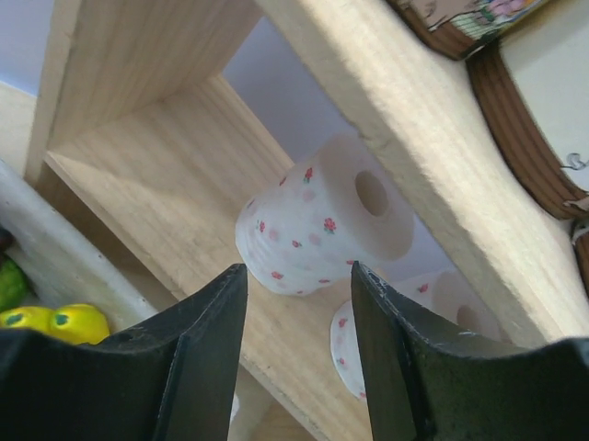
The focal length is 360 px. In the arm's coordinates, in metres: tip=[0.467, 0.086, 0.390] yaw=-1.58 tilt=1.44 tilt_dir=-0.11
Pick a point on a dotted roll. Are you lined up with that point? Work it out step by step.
Dotted roll: at (322, 230)
Where the gripper would land if lowered straight down: (166, 338)
Offset right in the image ≈ 0.065 m
Offset up in the image ≈ 0.068 m
Image right, in the arm's axes = (cos(yaw), sin(yaw)) = (cos(-1.58), sin(-1.58)) = (-0.009, -1.000)
Image up, in the arm's axes = (-sin(yaw), cos(yaw)) = (1.000, -0.009)
Move = offset right × image right + offset up × image up = 0.065 × (-0.009, -1.000) + 0.068 × (1.000, -0.009) = (0.067, -0.066) m
New position = tip + move = (0.467, 0.086) + (0.067, -0.066) = (0.534, 0.020) m
Length of the move = √(0.067² + (-0.066)²) = 0.094 m
Lined up (within 0.02 m)? 0.094 ≥ 0.02, so no
